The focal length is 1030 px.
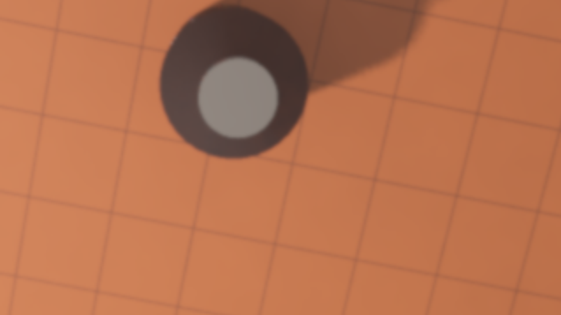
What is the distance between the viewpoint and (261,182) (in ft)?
1.911

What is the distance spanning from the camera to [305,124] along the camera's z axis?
57.9 centimetres

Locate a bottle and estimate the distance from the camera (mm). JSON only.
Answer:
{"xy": [233, 83], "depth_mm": 394}

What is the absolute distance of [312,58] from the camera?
1.881 feet

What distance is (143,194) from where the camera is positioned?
57.9 cm

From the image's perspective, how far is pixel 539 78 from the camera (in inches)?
23.01

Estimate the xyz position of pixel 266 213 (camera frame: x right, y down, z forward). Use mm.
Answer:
(-8, 32, 586)

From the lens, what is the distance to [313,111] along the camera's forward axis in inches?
22.77

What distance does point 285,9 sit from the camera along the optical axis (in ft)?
1.864

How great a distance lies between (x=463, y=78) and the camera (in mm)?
581
